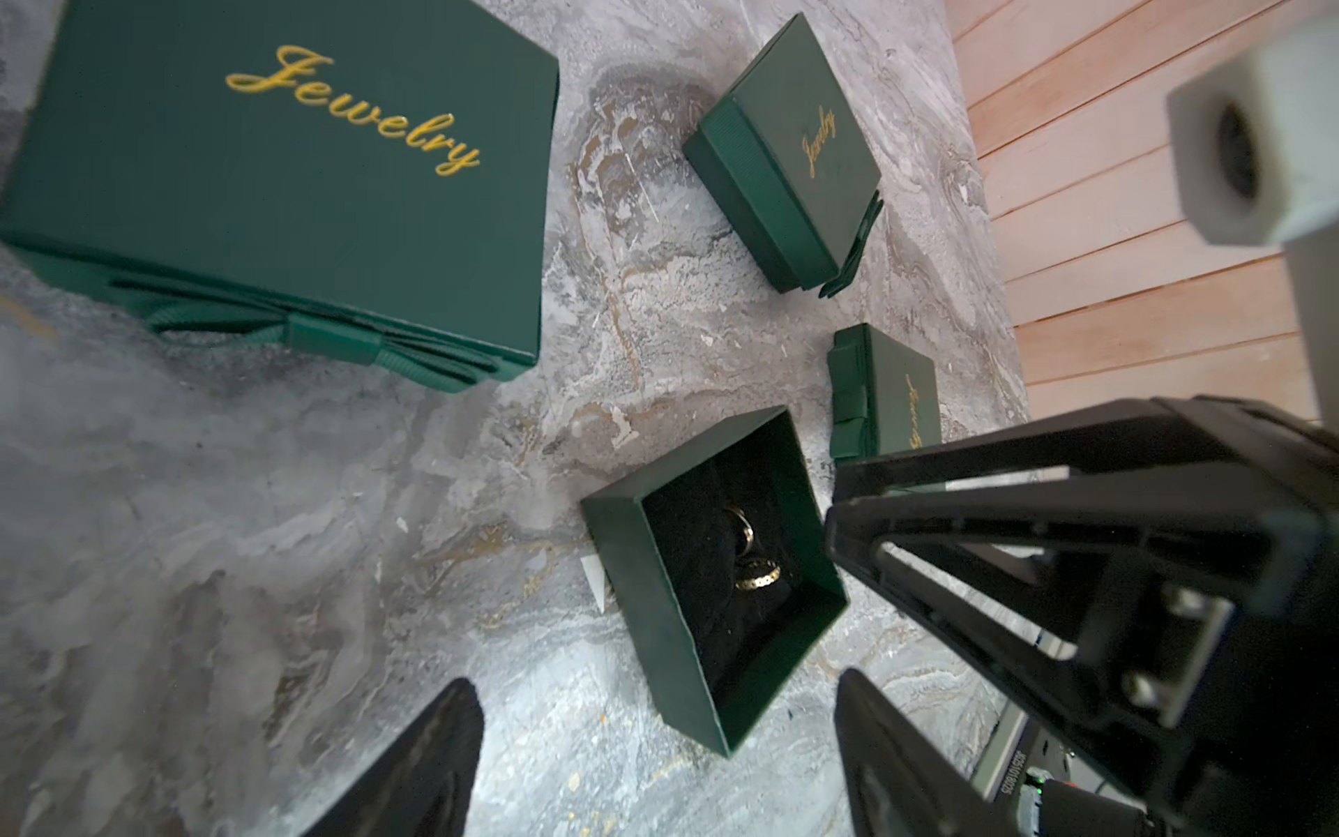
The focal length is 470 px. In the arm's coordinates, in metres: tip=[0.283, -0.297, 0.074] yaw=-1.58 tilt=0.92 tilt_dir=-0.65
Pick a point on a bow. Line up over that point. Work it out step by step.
Bow: at (849, 395)
Where the gripper would land: (536, 644)
Error right in the picture ≈ 0.165 m
Error up in the picture ≈ 0.099 m
Picture right, in the arm's axes = (cos(yaw), sin(yaw)) = (cos(-1.58), sin(-1.58)) = (-0.009, -1.000)
Picture up, in the arm's axes = (-sin(yaw), cos(yaw)) = (1.000, -0.009)
Move = error right × picture right + error up × picture up = 0.165 × (-0.009, -1.000) + 0.099 × (1.000, -0.009) = (0.098, -0.166) m
Target = tip + move = (0.283, -0.297) + (0.098, -0.166) = (0.381, -0.463) m
Length of the move = √(0.098² + (-0.166)²) = 0.193 m
Already lined up (within 0.02 m)? 0.193 ≥ 0.02, so no
